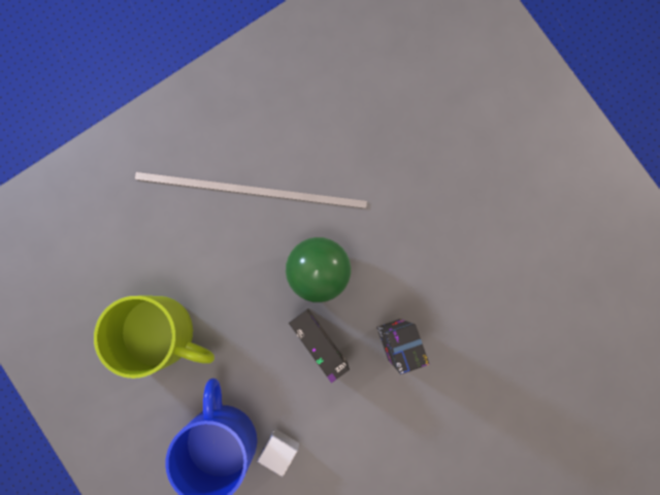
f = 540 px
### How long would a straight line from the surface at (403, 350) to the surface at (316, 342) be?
10.0 cm

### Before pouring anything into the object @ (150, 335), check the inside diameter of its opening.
7.7 cm

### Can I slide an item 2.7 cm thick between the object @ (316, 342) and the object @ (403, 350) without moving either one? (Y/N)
Y

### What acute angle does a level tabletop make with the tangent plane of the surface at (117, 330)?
89°

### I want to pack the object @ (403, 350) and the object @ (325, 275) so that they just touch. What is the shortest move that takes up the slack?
5.7 cm

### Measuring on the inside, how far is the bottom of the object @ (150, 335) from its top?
6.9 cm

